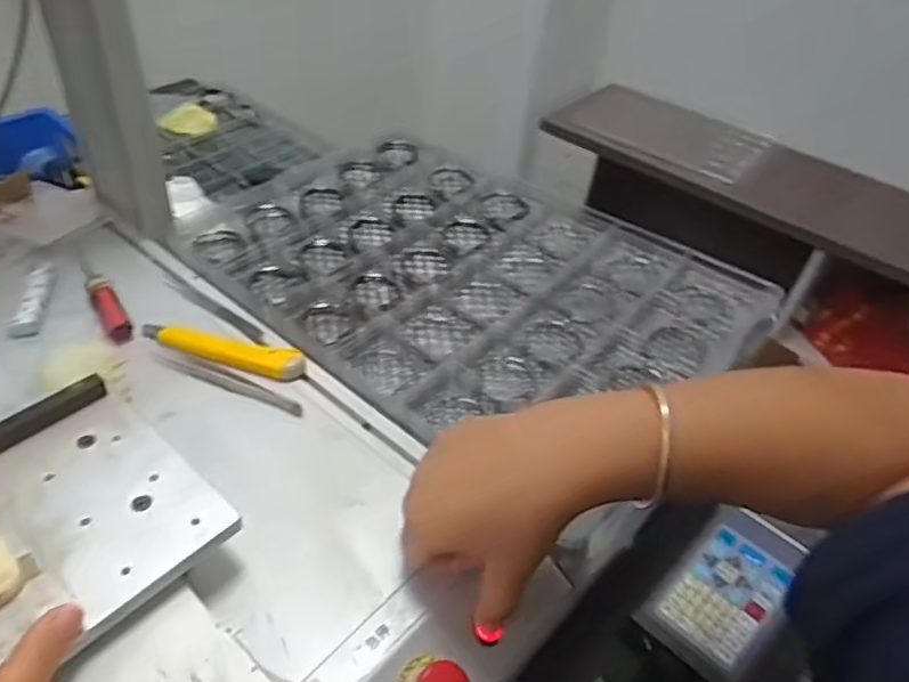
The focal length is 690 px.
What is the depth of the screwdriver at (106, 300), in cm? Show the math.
Edge pixels: (81, 255), (125, 343)
True size across the view ≈ 7.8 cm
Size in pixels = √((125 − 81)² + (343 − 255)²) = 98 px
Depth = focal length × true size / size in pixels = 690 × 7.8 / 98 = 54.9 cm
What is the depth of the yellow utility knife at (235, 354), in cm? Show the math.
Edge pixels: (147, 336), (306, 369)
True size across the view ≈ 11.8 cm
Size in pixels = √((306 − 147)² + (369 − 336)²) = 162 px
Depth = focal length × true size / size in pixels = 690 × 11.8 / 162 = 50.3 cm
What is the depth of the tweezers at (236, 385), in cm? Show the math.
Edge pixels: (151, 353), (303, 412)
True size across the view ≈ 11.4 cm
Size in pixels = √((303 − 151)² + (412 − 353)²) = 163 px
Depth = focal length × true size / size in pixels = 690 × 11.4 / 163 = 48.3 cm
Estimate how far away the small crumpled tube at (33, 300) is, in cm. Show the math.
Edge pixels: (48, 262), (20, 338)
True size across the view ≈ 6.4 cm
Size in pixels = √((48 − 20)² + (338 − 262)²) = 81 px
Depth = focal length × true size / size in pixels = 690 × 6.4 / 81 = 54.5 cm
